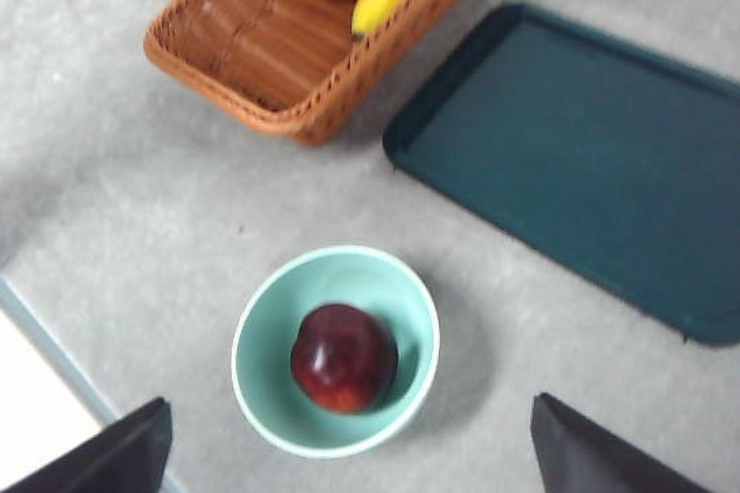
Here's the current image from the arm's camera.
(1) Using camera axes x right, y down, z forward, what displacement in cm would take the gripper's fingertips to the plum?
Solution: (-0.5, 2.0, 21.2)
